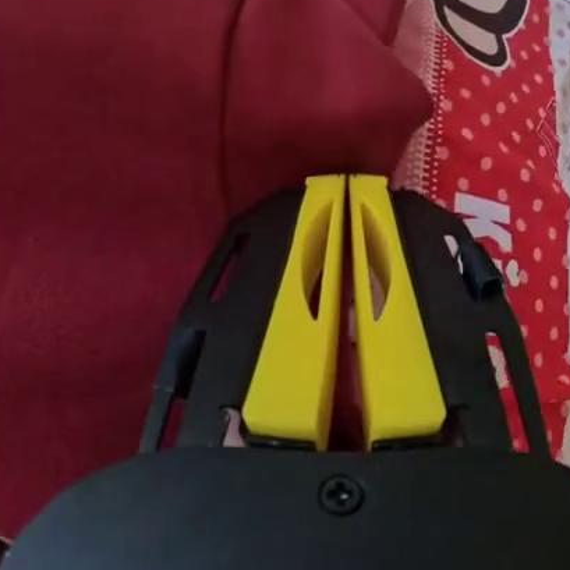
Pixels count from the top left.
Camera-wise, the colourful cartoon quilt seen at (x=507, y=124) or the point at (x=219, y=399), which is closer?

the point at (x=219, y=399)

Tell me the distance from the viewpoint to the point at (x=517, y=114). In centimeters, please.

22.4 centimeters

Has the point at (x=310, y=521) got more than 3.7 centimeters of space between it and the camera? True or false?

true

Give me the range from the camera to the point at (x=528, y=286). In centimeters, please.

21.4 centimeters

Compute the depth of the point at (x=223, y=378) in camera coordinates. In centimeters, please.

7.3 centimeters

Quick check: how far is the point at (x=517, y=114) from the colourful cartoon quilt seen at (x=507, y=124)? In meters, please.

0.017 meters

